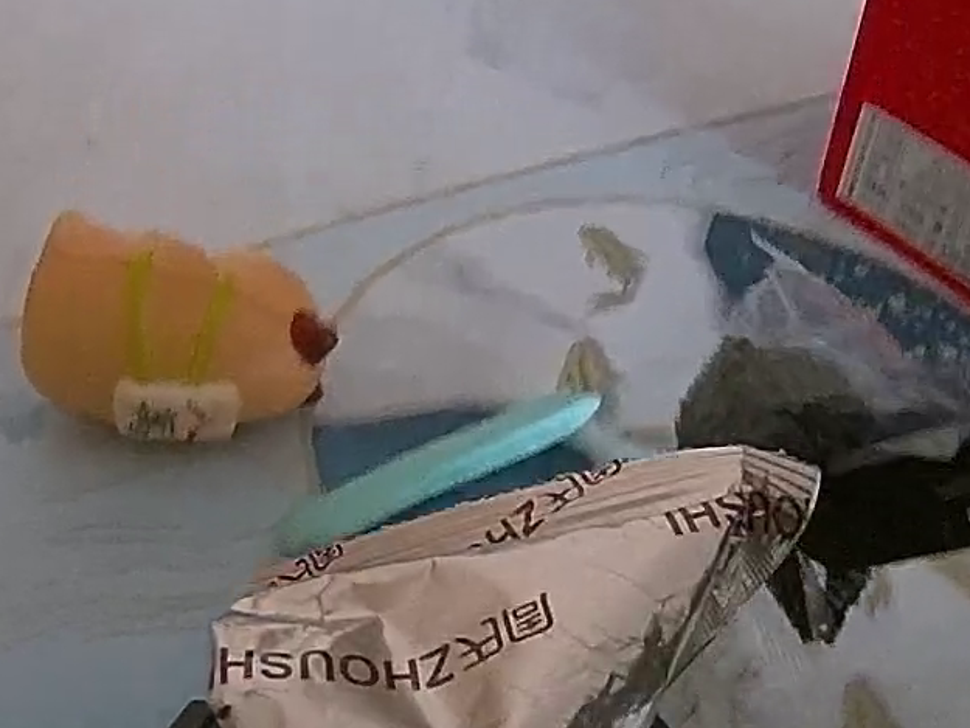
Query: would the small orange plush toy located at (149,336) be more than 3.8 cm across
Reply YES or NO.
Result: YES
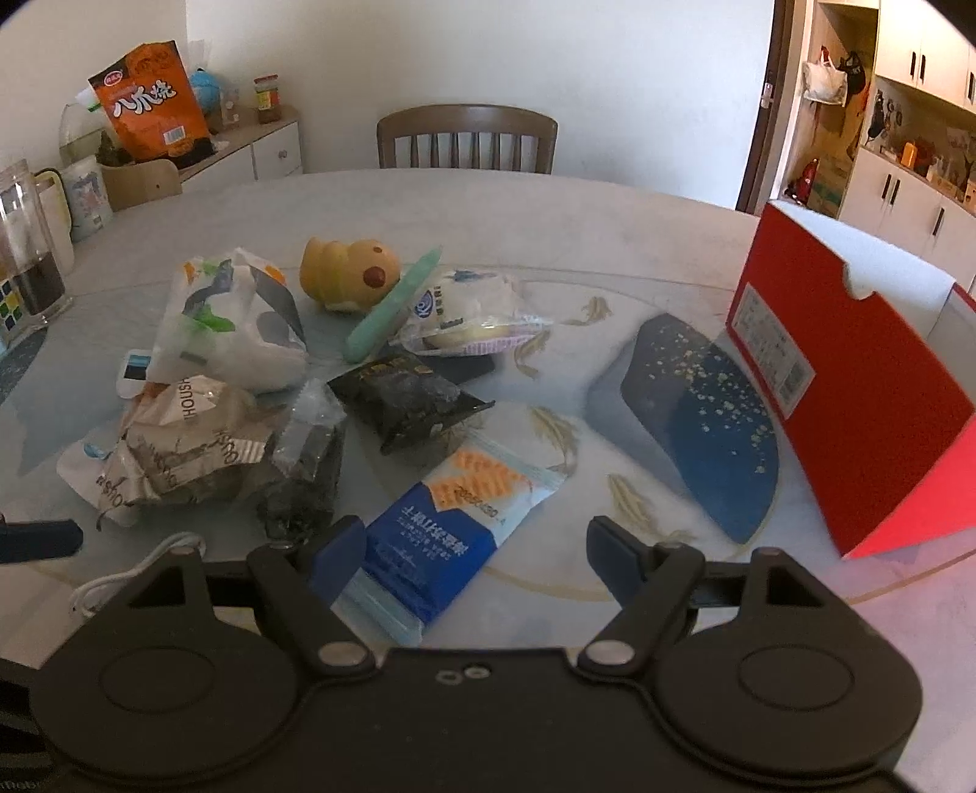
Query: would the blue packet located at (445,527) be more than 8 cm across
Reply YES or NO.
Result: NO
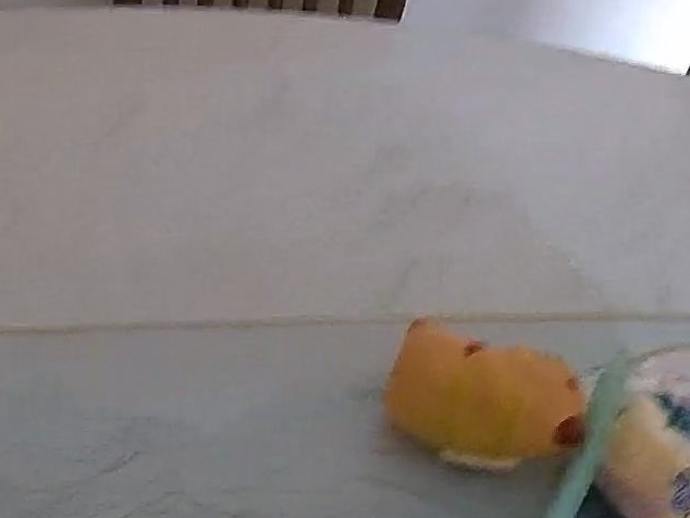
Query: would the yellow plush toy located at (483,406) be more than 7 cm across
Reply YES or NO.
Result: NO
